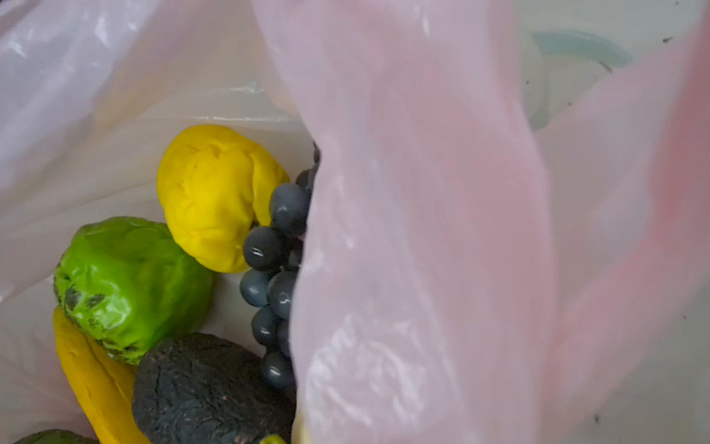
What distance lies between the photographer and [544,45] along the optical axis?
22.4 cm

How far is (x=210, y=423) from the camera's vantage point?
0.539ft

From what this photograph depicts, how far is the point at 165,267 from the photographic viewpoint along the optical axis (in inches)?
8.22

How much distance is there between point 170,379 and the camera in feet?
0.579

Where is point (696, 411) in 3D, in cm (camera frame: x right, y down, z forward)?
(12.6, 6.6, 14.5)

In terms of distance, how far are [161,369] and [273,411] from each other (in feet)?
0.177

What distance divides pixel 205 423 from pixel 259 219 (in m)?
0.084

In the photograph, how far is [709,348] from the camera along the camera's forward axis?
15.0cm

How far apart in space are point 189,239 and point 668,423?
0.207m

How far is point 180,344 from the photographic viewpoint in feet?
0.613

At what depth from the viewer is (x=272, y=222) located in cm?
18.5

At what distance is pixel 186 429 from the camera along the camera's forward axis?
6.59 inches

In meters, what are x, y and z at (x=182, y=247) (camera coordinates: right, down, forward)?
(-0.080, 0.012, 0.199)

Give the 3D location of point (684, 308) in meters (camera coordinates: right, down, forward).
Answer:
(0.130, 0.032, 0.157)

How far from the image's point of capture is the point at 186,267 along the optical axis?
0.215 m
